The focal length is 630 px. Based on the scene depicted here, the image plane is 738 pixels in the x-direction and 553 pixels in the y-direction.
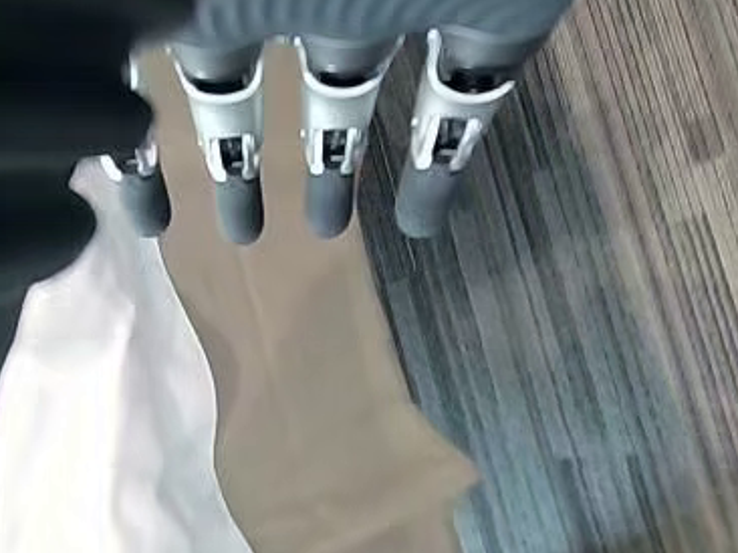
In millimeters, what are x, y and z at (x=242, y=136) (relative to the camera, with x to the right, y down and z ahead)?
(-28, -31, 144)

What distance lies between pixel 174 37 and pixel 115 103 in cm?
1.4

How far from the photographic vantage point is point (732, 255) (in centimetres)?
63.7

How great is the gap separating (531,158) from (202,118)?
0.633m

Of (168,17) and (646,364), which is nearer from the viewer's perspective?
(168,17)

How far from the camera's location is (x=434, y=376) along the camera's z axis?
0.817 metres

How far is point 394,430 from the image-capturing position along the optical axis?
518 millimetres

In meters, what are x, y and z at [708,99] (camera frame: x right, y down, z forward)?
(0.283, -0.148, 0.639)

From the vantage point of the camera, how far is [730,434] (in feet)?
2.121

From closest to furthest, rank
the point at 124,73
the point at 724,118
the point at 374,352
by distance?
the point at 124,73, the point at 374,352, the point at 724,118

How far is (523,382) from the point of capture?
754 mm

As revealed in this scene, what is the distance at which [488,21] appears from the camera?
0.093m

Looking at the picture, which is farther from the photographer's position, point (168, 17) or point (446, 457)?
point (446, 457)

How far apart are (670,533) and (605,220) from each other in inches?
12.31

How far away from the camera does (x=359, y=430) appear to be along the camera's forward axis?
495mm

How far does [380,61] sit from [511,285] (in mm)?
647

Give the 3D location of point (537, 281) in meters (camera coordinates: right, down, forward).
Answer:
(0.174, 0.008, 0.737)

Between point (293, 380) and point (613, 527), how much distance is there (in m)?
0.433

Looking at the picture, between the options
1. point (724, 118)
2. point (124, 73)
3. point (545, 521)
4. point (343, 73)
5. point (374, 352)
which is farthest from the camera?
point (545, 521)

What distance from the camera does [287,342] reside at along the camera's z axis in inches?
18.43

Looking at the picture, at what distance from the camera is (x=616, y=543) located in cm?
70.9
